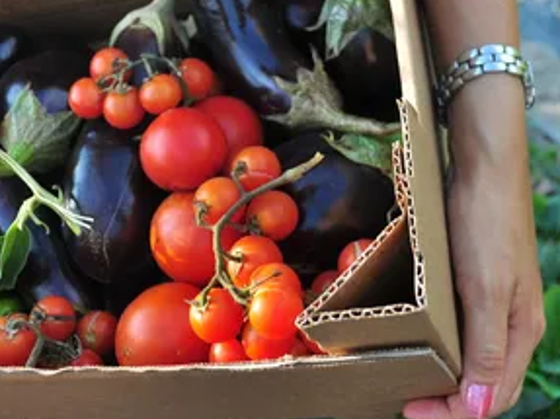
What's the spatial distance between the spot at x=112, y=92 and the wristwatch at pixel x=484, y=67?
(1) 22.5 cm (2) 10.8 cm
(1)

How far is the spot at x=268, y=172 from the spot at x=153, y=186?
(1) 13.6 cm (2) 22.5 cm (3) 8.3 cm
(3)

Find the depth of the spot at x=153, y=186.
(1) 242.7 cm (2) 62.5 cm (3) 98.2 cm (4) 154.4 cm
(3)

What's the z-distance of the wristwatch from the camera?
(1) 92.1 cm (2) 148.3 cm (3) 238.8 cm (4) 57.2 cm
(1)

